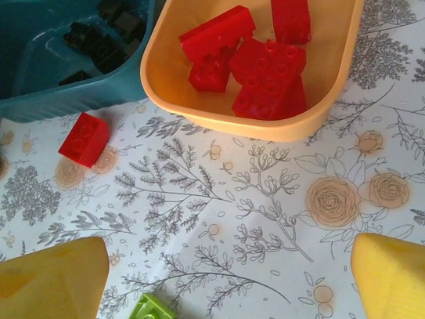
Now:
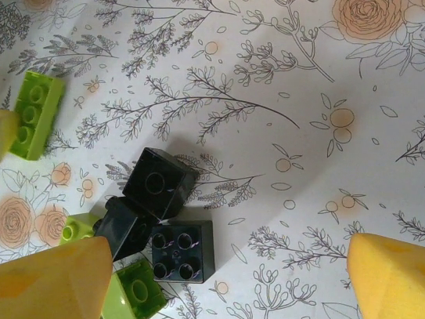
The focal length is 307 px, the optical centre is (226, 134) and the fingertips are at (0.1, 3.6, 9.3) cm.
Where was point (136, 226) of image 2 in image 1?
out of view
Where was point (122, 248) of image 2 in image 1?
out of view
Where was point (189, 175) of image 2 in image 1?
out of view
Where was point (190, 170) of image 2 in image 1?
out of view
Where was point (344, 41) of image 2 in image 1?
[317, 227]
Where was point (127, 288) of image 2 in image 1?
out of view
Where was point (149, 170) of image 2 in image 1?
out of view
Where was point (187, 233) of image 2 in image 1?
out of view
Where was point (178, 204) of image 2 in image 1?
out of view
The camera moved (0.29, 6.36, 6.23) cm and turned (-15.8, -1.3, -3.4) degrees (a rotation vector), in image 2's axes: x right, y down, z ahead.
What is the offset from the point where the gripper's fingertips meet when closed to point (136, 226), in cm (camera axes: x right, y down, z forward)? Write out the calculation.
Same point in image 1: out of view, so can't triangulate
Estimated depth ≈ 17.3 cm
Right of the camera = (x - centre x) * depth / focal length = (136 - 226) * 17.3 / 307 = -5.1 cm
Down from the camera = (y - centre y) * depth / focal length = (226 - 134) * 17.3 / 307 = 5.2 cm
Offset = (right, down, depth) - fingertips = (-5.1, 5.2, 17.3) - (0.1, 3.6, 9.3) = (-5.2, 1.6, 8.0) cm
Between the fingers? no
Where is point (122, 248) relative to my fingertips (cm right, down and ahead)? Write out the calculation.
Same point in image 1: out of view, so can't triangulate
Estimated depth ≈ 17.1 cm
Right of the camera = (x - centre x) * depth / focal length = (122 - 226) * 17.1 / 307 = -5.8 cm
Down from the camera = (y - centre y) * depth / focal length = (248 - 134) * 17.1 / 307 = 6.3 cm
Offset = (right, down, depth) - fingertips = (-5.8, 6.3, 17.1) - (0.1, 3.6, 9.3) = (-5.9, 2.7, 7.8) cm
Between the fingers? no
